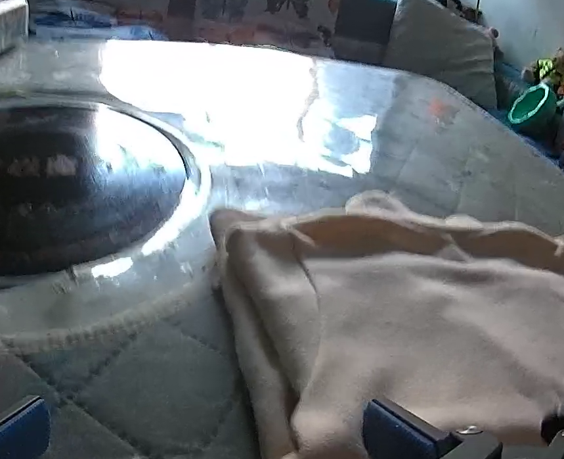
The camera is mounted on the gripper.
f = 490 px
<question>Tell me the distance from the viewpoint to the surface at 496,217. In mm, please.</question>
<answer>381 mm</answer>
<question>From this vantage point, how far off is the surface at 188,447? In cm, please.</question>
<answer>15.8 cm</answer>
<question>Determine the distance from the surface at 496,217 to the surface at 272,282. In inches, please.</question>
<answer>10.0 in</answer>
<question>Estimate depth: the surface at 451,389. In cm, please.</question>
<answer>17.8 cm</answer>
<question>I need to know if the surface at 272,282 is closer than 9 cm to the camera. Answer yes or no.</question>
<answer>no</answer>
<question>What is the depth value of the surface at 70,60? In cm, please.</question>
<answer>47.8 cm</answer>
